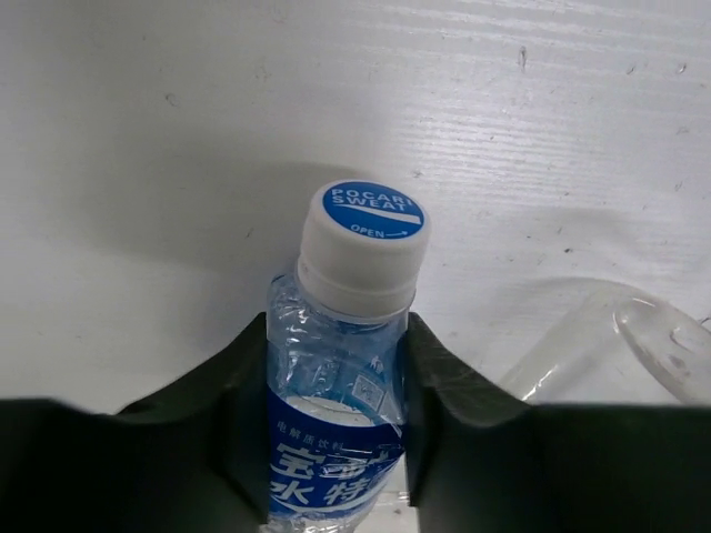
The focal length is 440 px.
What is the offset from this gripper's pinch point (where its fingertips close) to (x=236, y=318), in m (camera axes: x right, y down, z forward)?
(-0.041, 0.001, 0.018)

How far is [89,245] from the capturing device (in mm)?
140

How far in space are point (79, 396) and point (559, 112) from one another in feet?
0.737

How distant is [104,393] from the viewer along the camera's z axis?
197 mm

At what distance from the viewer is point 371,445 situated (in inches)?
4.34

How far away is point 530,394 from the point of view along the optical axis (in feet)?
0.715

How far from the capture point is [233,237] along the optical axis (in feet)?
0.463

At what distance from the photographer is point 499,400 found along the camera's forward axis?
2.87 inches

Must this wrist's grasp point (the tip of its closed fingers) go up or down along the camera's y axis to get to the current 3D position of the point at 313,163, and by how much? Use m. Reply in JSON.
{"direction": "up", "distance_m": 0.047}

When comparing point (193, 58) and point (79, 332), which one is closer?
point (193, 58)

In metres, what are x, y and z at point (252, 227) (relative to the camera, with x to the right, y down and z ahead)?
(-0.034, -0.015, 0.139)

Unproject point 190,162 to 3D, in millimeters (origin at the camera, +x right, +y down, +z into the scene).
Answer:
(-48, -31, 122)

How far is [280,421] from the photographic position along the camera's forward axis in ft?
0.360

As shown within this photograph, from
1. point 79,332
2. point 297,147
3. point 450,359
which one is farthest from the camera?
point 79,332

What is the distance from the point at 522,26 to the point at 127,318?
16.1 centimetres

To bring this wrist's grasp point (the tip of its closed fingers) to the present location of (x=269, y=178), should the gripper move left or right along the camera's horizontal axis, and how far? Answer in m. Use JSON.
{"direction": "left", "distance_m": 0.020}

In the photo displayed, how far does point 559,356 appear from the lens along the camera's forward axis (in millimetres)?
197

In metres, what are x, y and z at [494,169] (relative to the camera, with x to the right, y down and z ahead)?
(0.041, -0.031, 0.129)

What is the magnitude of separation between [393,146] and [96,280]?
112 mm

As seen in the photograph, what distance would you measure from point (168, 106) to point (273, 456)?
0.312 feet

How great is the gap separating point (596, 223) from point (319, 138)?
0.317 feet

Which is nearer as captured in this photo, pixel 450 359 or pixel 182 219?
pixel 450 359

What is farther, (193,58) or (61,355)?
(61,355)

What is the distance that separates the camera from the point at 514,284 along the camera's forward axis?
16.4 cm

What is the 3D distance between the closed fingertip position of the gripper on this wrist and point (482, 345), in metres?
0.073

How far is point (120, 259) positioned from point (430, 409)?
0.399ft

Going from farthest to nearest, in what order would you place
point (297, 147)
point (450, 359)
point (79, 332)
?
point (79, 332), point (297, 147), point (450, 359)
